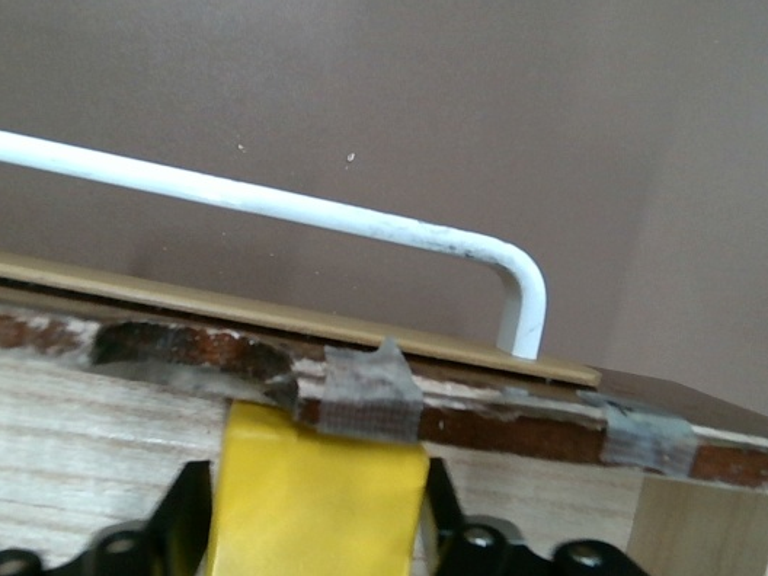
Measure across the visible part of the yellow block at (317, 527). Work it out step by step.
Real size ~ 4.7 cm
Endpoints: (214, 511), (413, 542)
Apparent size = sqrt((413 - 214)**2 + (542 - 511)**2) = 201 px
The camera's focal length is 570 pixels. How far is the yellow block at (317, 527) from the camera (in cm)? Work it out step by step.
Depth = focal length * real size / apparent size = 570 * 4.7 / 201 = 13.3 cm
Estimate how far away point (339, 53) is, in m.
0.27
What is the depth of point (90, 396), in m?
0.17
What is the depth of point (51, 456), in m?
0.17
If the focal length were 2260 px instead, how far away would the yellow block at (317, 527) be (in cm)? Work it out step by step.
Depth = focal length * real size / apparent size = 2260 * 4.7 / 201 = 52.8 cm
